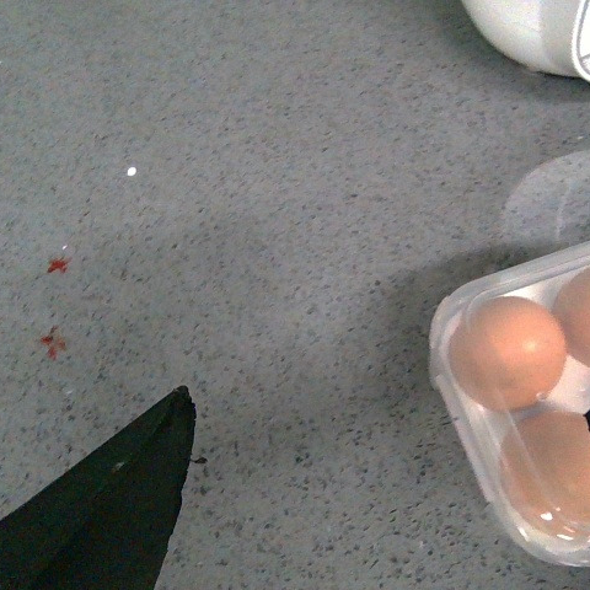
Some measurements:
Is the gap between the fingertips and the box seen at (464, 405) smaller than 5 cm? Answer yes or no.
no
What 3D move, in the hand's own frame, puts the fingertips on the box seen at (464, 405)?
right by 3.4 cm, down by 5.4 cm, forward by 6.1 cm
